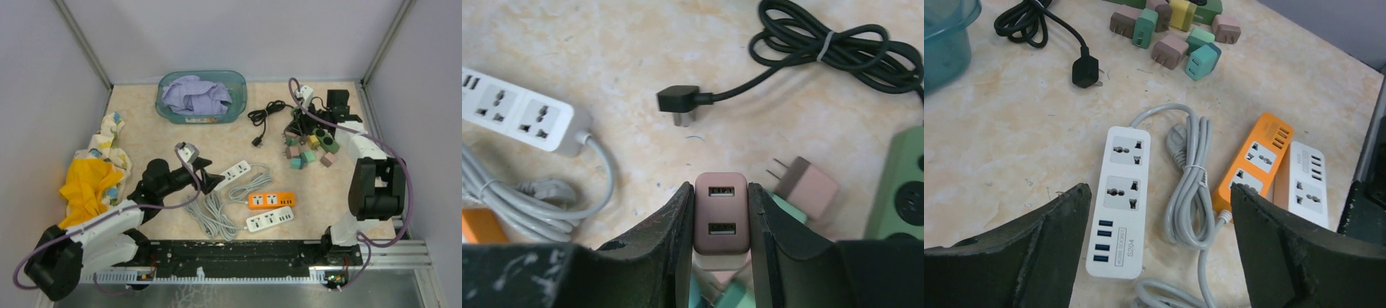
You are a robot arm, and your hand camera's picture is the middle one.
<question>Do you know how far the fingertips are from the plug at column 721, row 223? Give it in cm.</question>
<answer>approx 2.7 cm</answer>
